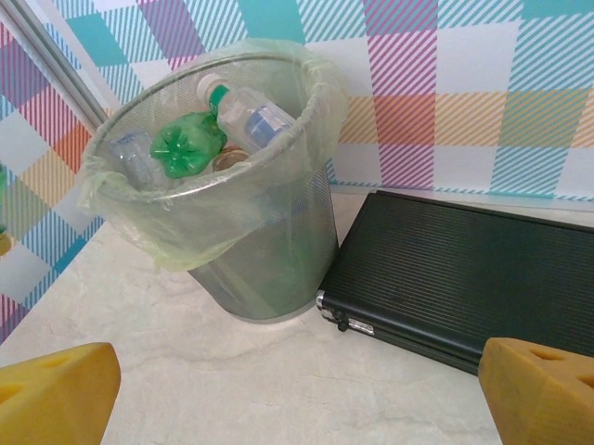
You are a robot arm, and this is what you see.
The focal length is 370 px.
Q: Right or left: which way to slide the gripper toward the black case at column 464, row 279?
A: Right
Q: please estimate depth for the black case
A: 42.2 centimeters
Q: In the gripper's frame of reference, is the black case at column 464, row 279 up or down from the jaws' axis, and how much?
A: Down 17.2 centimeters
